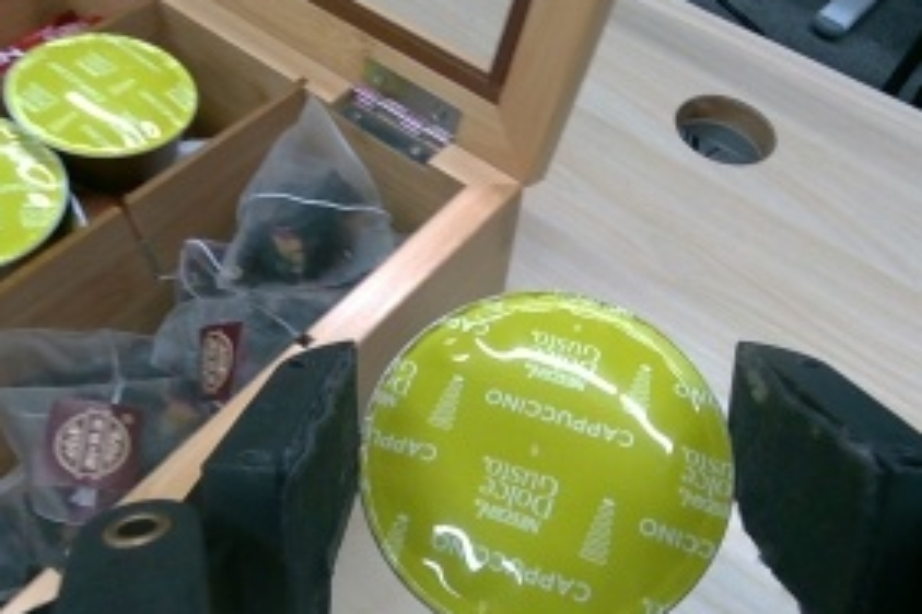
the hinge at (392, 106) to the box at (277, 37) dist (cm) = 5.0
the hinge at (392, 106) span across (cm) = 2.0
